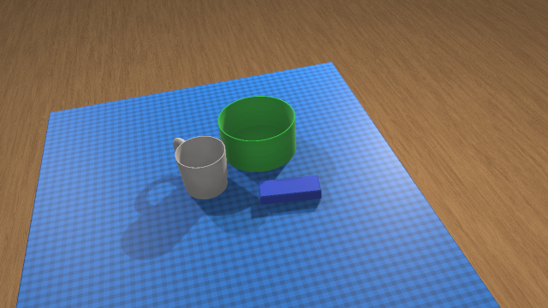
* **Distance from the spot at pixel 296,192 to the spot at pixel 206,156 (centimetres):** 15.5
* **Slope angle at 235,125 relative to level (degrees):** 90
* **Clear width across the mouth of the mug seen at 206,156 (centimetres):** 7.0
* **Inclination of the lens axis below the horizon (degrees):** 40
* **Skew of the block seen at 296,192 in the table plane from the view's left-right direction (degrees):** 5
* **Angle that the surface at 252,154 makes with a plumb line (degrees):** 0
